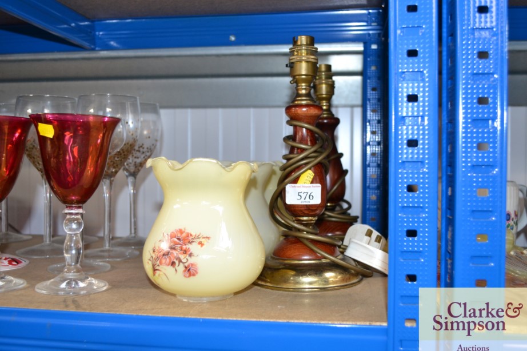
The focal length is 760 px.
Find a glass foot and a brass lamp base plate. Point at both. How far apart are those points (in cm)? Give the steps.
Glass foot: pixel (71, 284), depth ≈ 87.6 cm
Brass lamp base plate: pixel (306, 275), depth ≈ 88.7 cm
Difference across the image ≈ 27.2 cm
Depth difference = 88.7 - 87.6 = 1.1 cm
Straight-line distance = sqrt(difference across the image^2 + depth difference^2) = sqrt(27.2^2 + 1.1^2) = 27.2 cm
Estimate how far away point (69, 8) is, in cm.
109.2
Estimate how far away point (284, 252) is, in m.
0.917
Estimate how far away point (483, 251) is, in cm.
73.9
